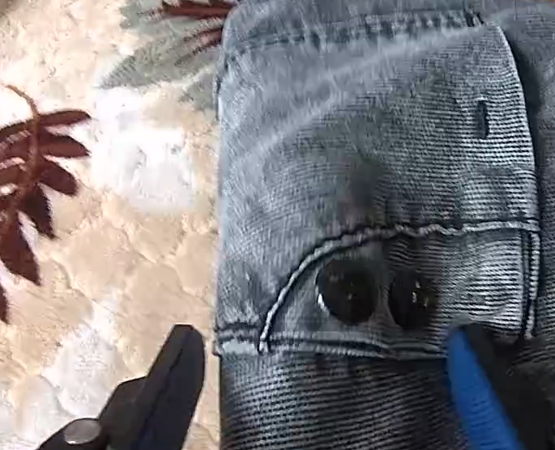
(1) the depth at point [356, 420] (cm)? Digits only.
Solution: 9.3
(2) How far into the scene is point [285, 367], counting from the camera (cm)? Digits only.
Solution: 9.7
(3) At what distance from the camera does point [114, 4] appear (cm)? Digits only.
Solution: 25.3
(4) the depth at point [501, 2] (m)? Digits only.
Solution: 0.147
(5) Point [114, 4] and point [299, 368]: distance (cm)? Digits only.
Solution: 24.0
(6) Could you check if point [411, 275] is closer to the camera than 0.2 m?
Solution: yes
